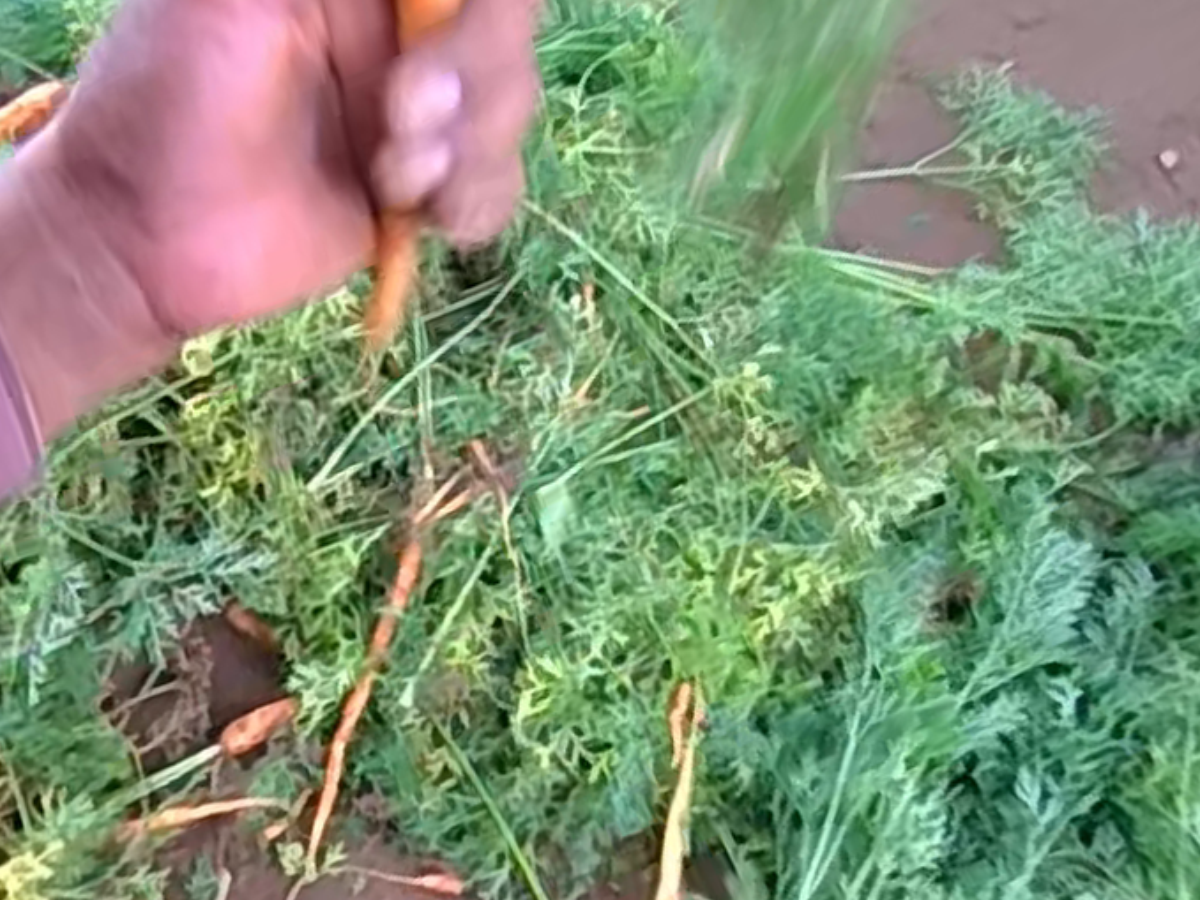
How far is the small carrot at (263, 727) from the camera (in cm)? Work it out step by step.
Endpoints: (220, 748), (298, 704)
Physical size ≈ 4.9 cm
Size in pixels = √((298 - 220)² + (748 - 704)²) = 90 px
Focal length ≈ 1240 px
Distance from the camera = focal length · physical size / size in pixels = 1240 · 4.9 / 90 = 67.5 cm
